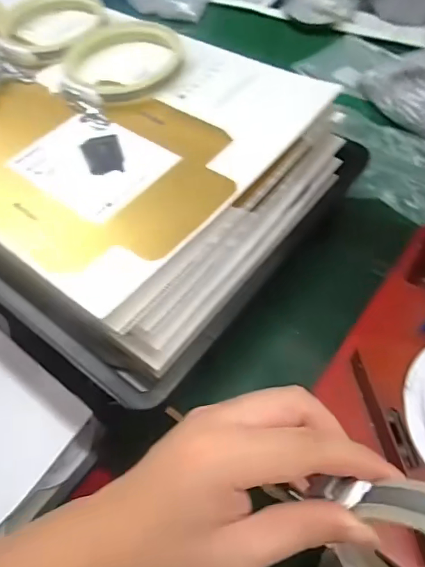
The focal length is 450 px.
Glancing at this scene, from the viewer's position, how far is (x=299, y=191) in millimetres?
447

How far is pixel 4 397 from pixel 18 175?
0.41 metres

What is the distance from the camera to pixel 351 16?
2.625 ft

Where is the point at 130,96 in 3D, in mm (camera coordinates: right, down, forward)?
(-82, -188, 455)

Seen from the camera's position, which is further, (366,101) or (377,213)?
(366,101)

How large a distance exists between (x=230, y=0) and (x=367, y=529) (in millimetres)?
942

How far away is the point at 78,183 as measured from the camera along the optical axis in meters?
0.39

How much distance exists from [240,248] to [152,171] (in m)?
0.10

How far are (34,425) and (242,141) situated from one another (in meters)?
0.51

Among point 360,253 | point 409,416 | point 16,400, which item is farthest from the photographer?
point 16,400

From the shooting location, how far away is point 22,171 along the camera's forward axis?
0.40m

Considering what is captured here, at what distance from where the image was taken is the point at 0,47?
0.49 metres

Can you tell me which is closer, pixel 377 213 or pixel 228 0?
pixel 377 213

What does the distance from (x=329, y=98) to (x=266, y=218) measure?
0.12 metres

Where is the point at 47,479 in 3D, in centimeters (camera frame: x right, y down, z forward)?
(-22.0, 26.2, 60.4)

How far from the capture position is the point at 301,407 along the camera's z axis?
0.23m

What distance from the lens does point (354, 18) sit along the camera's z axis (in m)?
0.80

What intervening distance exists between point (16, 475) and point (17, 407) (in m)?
0.09

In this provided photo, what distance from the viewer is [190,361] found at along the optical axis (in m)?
0.38

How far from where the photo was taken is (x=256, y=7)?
857 mm

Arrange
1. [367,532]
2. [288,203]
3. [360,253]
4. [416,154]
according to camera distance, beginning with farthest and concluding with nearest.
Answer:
[416,154] > [360,253] > [288,203] > [367,532]

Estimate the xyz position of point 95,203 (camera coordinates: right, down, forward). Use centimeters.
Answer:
(-9.7, -6.6, 37.4)

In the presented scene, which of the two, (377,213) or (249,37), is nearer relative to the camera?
(377,213)
